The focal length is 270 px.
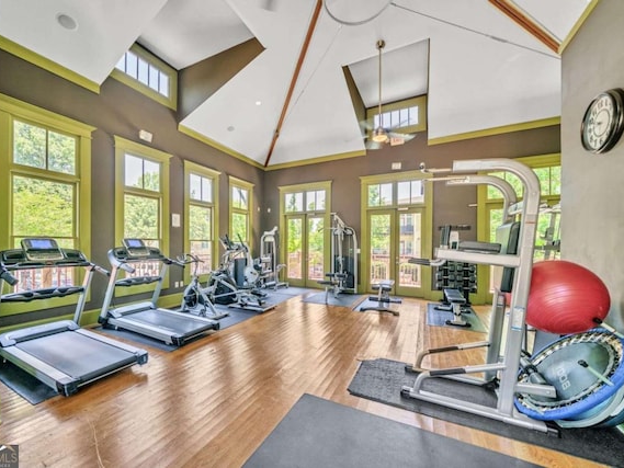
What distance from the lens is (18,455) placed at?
1.57 m

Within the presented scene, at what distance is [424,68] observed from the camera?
18.9 feet

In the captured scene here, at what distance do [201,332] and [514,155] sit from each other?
6.84 meters

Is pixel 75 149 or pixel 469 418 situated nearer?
pixel 469 418

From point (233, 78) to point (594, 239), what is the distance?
582 centimetres

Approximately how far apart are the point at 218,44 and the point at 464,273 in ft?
21.4

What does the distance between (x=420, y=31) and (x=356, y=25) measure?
1064mm

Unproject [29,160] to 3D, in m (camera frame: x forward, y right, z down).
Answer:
(3.45, -3.88, -1.00)

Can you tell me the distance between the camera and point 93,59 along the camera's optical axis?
150 inches

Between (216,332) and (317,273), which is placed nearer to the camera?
(216,332)

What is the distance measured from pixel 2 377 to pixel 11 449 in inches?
56.9

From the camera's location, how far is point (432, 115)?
5979mm

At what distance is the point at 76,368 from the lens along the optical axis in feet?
7.97

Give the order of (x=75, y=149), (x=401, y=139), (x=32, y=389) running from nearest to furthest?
1. (x=32, y=389)
2. (x=75, y=149)
3. (x=401, y=139)

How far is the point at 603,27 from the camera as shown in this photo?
2.57 metres

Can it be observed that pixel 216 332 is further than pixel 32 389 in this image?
Yes

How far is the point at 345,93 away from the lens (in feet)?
19.6

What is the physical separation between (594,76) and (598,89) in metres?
0.16

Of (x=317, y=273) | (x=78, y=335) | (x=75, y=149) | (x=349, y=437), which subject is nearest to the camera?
(x=349, y=437)

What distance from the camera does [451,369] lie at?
2255mm

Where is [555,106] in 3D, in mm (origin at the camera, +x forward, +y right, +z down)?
(5273, 4588, -2405)

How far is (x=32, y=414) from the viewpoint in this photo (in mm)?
1974

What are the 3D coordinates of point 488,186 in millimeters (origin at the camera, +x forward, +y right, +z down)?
(5879, 3751, -1003)
